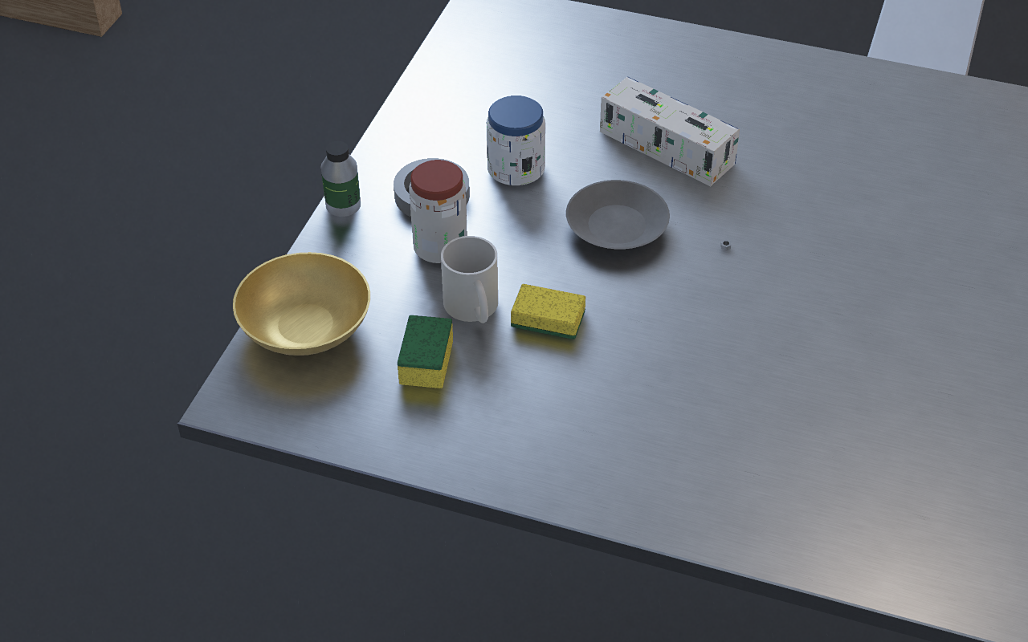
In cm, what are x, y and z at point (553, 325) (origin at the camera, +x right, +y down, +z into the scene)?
(5.0, 0.6, 197.9)

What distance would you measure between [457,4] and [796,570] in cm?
117.4

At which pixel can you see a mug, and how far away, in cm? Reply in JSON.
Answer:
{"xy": [470, 278], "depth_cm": 195.6}

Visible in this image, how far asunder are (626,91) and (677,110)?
3.26 inches

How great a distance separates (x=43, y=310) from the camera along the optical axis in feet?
10.76

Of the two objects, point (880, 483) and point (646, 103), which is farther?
point (646, 103)

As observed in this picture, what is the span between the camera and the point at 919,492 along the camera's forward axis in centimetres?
181.4

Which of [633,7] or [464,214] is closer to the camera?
[464,214]

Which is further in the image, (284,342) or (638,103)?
(638,103)

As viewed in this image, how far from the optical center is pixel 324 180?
2123 millimetres

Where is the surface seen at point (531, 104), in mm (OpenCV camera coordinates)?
(24, -299, 2157)

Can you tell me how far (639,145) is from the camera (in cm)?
224.0

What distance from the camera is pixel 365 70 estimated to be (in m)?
3.86

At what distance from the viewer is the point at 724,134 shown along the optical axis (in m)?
2.17

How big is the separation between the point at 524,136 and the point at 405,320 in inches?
12.53

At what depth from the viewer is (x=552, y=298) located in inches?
78.72

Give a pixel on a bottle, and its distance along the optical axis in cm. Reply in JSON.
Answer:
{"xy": [340, 180], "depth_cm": 210.8}

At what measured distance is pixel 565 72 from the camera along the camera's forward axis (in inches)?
93.72

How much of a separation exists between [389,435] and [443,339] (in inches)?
5.56
